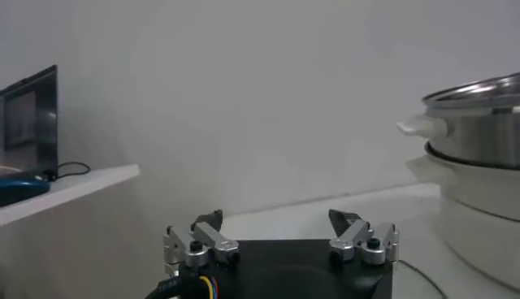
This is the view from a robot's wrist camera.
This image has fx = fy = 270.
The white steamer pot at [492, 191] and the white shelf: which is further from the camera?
Of the pair the white steamer pot at [492, 191] and the white shelf, the one farther out is the white shelf.
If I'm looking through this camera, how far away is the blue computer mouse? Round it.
From where the picture was taken, the blue computer mouse is about 35 cm away.
